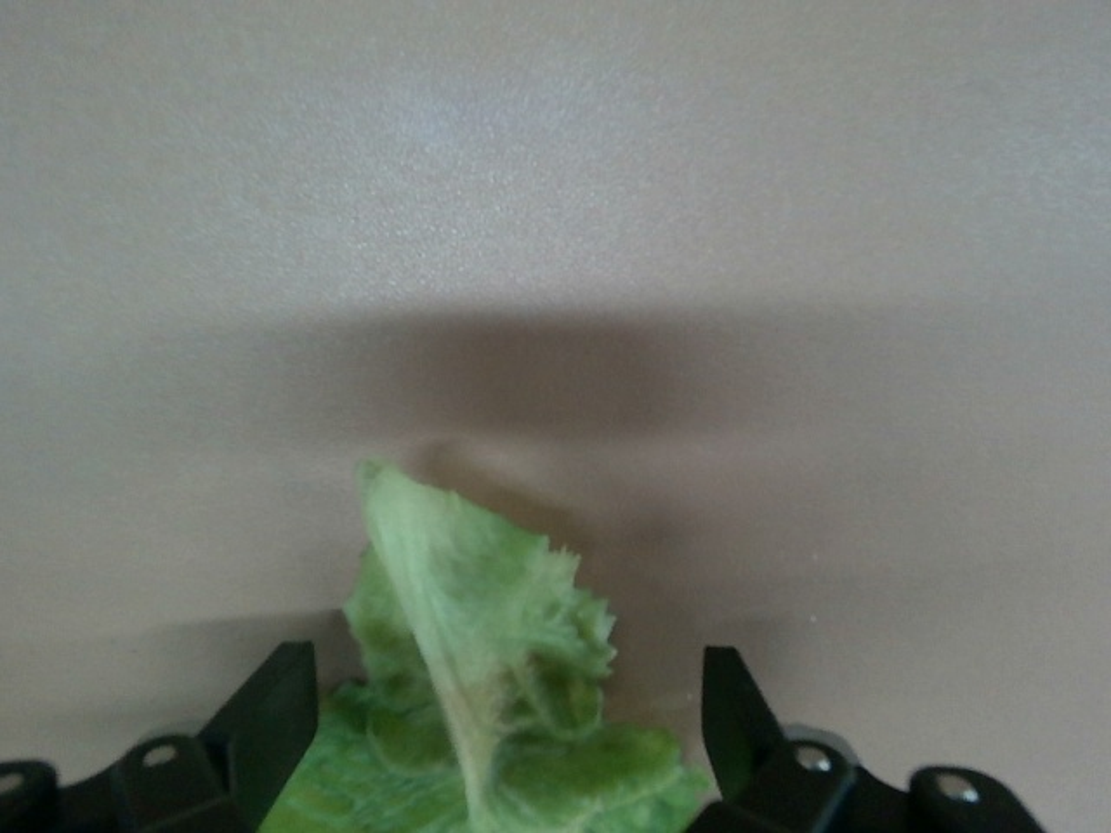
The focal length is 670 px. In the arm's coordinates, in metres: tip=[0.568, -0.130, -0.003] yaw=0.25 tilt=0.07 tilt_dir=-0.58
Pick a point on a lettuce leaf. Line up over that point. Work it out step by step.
Lettuce leaf: pixel (476, 733)
Going straight down, the gripper lands at: (515, 663)
Error right in the image ≈ -0.009 m
Error up in the image ≈ -0.006 m
Image right, in the arm's axes = (cos(yaw), sin(yaw)) = (cos(0.25), sin(0.25)) = (0.969, 0.247)
Image up, in the arm's axes = (-sin(yaw), cos(yaw)) = (-0.247, 0.969)
Move = error right × image right + error up × image up = -0.009 × (0.969, 0.247) + (-0.006) × (-0.247, 0.969) = (-0.007, -0.008) m
Goal = tip + move = (0.568, -0.130) + (-0.007, -0.008) = (0.561, -0.138) m
Length of the move = √((-0.007)² + (-0.008)²) = 0.011 m
Lined up before moving (within 0.02 m)? 0.011 < 0.02, so yes
